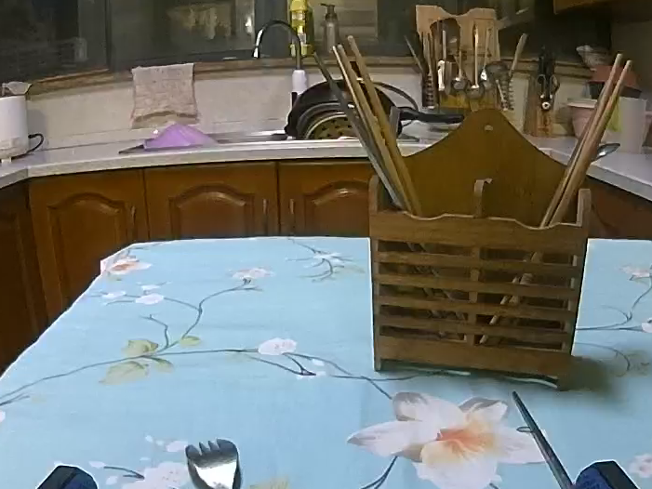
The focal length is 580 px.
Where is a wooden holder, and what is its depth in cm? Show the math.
Position in the image: (470, 291)
Opposite edges: (372, 275), (580, 287)
Size in pixels = √((580 - 372)² + (287 - 275)²) = 208 px
Actual size ≈ 14.2 cm
Distance from the camera = focal length × actual size / size in pixels = 580 × 14.2 / 208 = 39.6 cm
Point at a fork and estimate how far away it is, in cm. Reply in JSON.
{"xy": [211, 463], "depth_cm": 30.5}
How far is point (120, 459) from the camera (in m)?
0.31
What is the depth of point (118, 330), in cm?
48.2
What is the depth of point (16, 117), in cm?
159.6
